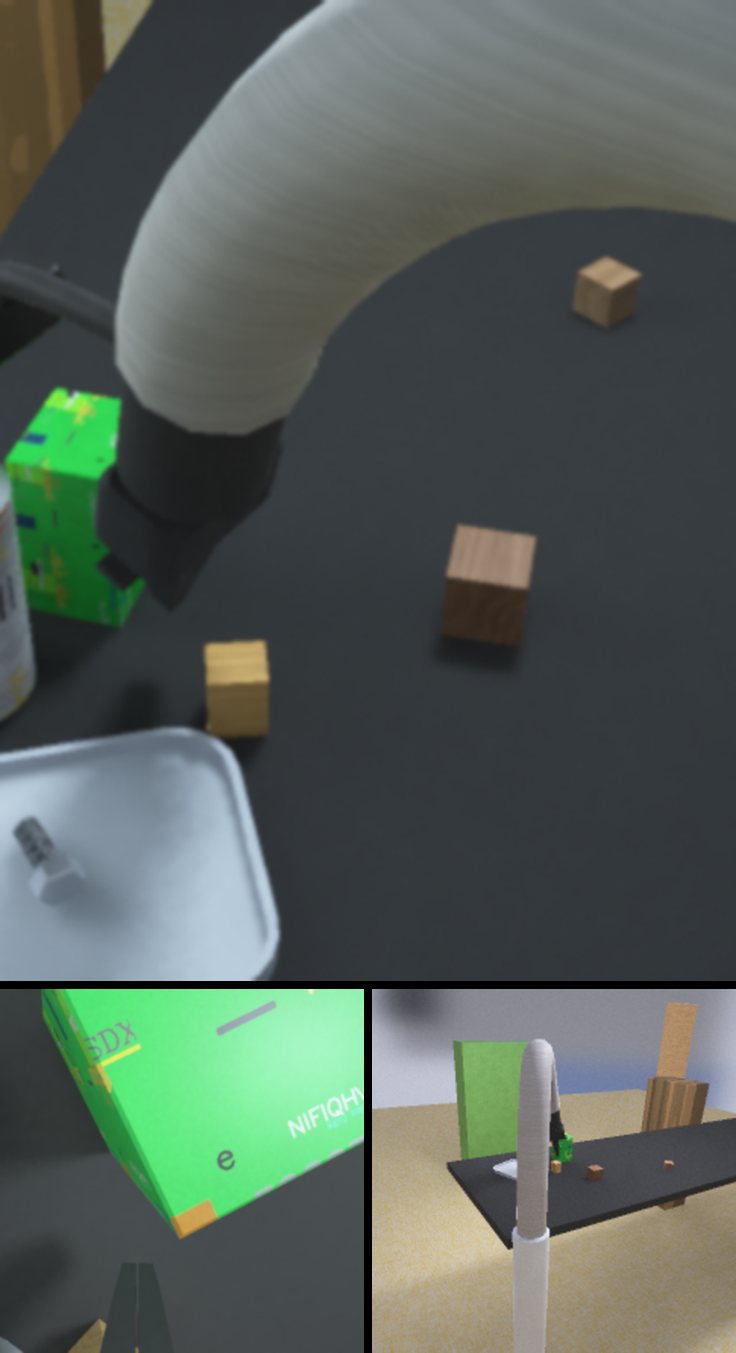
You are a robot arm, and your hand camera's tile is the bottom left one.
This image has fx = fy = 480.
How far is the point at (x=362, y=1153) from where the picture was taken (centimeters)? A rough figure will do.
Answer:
I'd estimate 20 centimeters.
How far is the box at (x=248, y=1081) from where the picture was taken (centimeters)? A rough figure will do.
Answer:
I'd estimate 8 centimeters.
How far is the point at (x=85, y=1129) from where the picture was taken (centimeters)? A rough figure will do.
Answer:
I'd estimate 17 centimeters.
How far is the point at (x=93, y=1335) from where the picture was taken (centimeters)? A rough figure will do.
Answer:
I'd estimate 18 centimeters.
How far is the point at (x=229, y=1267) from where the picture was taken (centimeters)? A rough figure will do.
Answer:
I'd estimate 19 centimeters.
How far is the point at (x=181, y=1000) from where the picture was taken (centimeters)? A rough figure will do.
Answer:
I'd estimate 8 centimeters.
